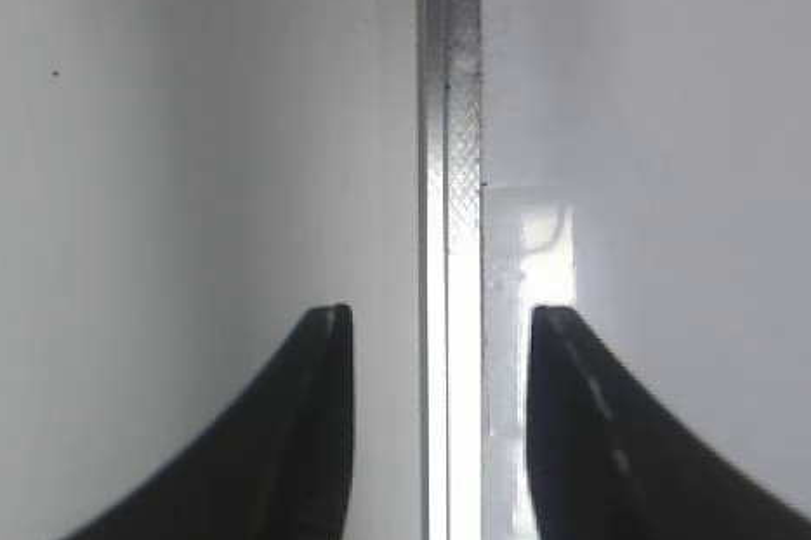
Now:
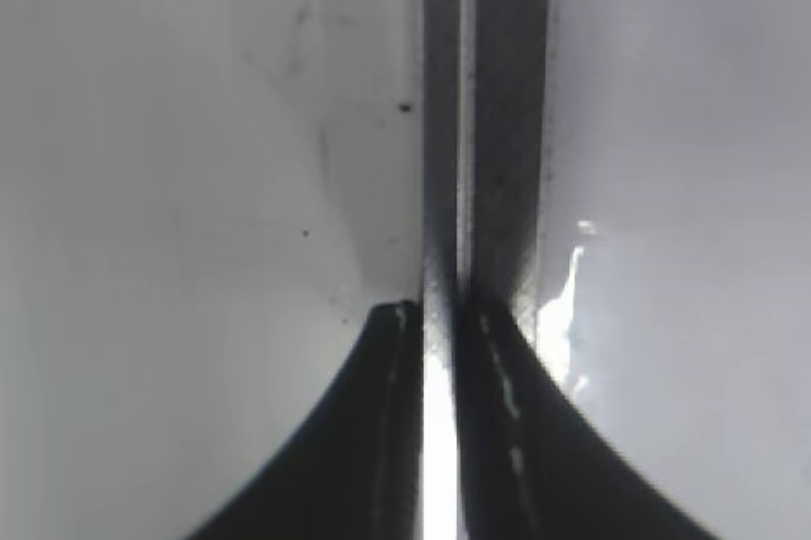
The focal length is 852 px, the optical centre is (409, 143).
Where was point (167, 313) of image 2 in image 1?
[295, 61]
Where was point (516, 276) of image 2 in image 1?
[466, 35]
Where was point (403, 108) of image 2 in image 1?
out of view
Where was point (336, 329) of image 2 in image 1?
[378, 68]
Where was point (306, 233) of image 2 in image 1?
[366, 15]
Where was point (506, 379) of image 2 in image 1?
on the gripper
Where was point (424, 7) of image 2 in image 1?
out of view
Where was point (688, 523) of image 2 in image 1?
on the gripper
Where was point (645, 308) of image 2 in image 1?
[529, 52]
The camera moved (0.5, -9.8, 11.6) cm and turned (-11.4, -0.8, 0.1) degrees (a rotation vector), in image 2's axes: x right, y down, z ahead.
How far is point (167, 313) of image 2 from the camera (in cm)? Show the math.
Match in image 1: (295, 61)
Lens distortion: small
Without the rotation = (295, 61) rotated by (11.4, 0.8, -0.1) degrees = (302, -115)
Parallax in y = -115 - 313 = -428 px
Pixels from centre = -115 - 143 = -258 px
Depth = (focal length · move down - pixels from centre · move ahead) / parallax = (852 · (-9.8) - (-258) · 11.6) / (-428) = (-8349.6 - (-2992.8)) / (-428) = -5356.8 / (-428) = 12.5 cm
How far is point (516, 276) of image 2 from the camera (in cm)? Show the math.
Match in image 1: (466, 35)
Lens distortion: small
Without the rotation = (466, 35) rotated by (11.4, 0.8, -0.1) degrees = (481, -144)
Parallax in y = -144 - 276 = -420 px
Pixels from centre = -144 - 143 = -287 px
Depth = (focal length · move down - pixels from centre · move ahead) / parallax = (852 · (-9.8) - (-287) · 11.6) / (-420) = (-8349.6 - (-3329.2)) / (-420) = -5020.4 / (-420) = 12.0 cm
